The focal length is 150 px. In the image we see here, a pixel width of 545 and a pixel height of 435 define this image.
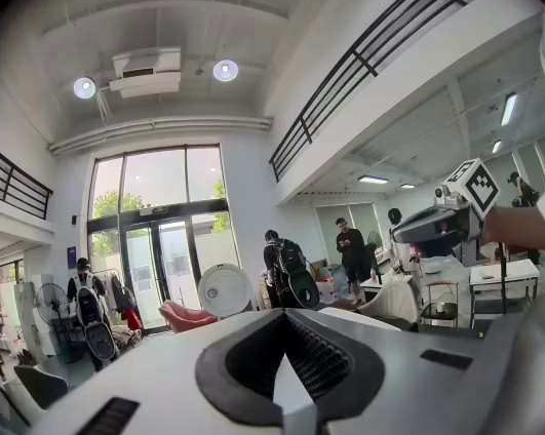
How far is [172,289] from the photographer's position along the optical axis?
274.3 cm

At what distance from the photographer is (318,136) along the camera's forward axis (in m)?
2.263

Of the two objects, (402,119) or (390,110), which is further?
(402,119)

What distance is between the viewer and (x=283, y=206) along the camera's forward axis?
3.944 m

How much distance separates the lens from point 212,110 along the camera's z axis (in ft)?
12.114

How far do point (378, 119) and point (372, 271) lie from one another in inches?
72.48

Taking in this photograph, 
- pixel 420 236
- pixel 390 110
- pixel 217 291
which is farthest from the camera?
pixel 390 110

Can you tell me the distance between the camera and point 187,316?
5.896 feet

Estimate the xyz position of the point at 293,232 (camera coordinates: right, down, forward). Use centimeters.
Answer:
(51.1, 37.1, 383.0)

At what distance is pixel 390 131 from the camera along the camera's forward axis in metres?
1.950

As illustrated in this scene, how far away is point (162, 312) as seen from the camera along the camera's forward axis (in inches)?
55.00

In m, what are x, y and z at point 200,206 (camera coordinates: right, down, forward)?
(-1.665, -0.268, 3.455)

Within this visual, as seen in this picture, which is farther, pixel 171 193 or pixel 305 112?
pixel 171 193

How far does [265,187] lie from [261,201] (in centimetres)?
42.0

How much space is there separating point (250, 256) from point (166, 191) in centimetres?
251.5

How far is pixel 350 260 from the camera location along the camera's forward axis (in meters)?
2.552

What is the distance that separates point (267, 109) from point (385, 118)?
322.8cm

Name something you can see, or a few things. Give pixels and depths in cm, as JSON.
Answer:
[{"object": "cooker lid", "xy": [225, 290], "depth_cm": 70.5}]
